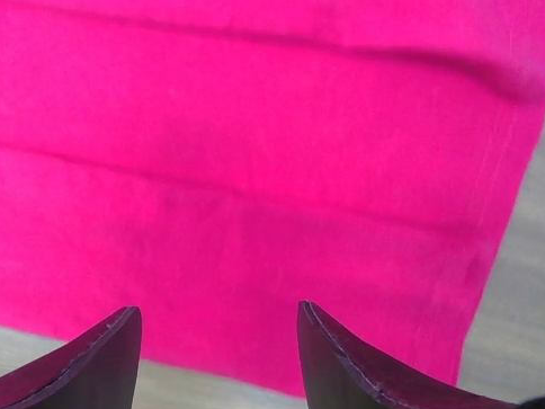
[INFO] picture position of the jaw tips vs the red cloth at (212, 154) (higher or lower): lower
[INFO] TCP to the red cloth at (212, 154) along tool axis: 0.10m
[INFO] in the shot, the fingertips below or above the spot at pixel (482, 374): above
